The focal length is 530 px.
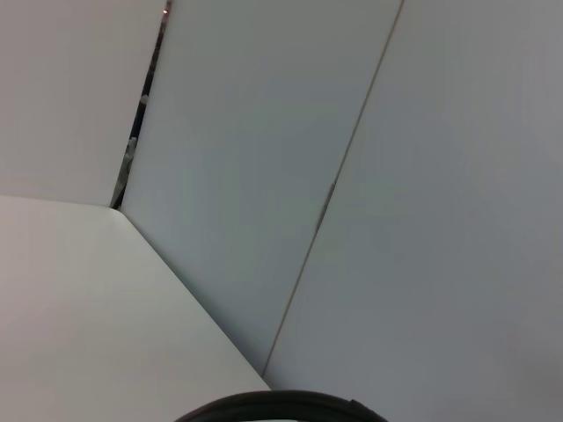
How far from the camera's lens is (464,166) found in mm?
392

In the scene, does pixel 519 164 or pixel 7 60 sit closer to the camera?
pixel 519 164

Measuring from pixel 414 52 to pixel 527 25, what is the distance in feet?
0.297

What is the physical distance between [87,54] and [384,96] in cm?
43.8

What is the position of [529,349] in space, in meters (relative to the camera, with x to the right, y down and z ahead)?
(0.157, 0.089, 0.349)

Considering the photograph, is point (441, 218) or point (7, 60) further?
point (7, 60)

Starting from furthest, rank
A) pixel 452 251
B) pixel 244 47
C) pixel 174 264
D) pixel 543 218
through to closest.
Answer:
pixel 174 264, pixel 244 47, pixel 452 251, pixel 543 218

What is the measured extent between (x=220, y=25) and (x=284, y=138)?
0.642 ft

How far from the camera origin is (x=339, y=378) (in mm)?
467

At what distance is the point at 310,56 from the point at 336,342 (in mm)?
273

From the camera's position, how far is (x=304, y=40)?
1.739ft

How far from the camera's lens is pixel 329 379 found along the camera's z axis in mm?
475

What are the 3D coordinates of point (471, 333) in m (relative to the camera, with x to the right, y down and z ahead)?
(0.130, 0.086, 0.379)

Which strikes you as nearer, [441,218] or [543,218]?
[543,218]

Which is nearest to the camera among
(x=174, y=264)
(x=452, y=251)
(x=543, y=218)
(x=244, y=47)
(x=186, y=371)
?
(x=543, y=218)

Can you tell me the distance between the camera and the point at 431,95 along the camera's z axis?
0.417 meters

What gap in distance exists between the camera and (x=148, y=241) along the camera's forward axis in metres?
0.747

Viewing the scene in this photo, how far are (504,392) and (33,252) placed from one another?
498mm

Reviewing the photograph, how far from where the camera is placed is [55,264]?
0.594 m

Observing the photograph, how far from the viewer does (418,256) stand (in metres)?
0.416

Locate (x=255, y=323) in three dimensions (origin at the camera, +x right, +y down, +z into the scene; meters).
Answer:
(-0.033, 0.116, 0.558)

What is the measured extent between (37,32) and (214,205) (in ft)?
1.003

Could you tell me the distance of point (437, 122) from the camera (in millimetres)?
412
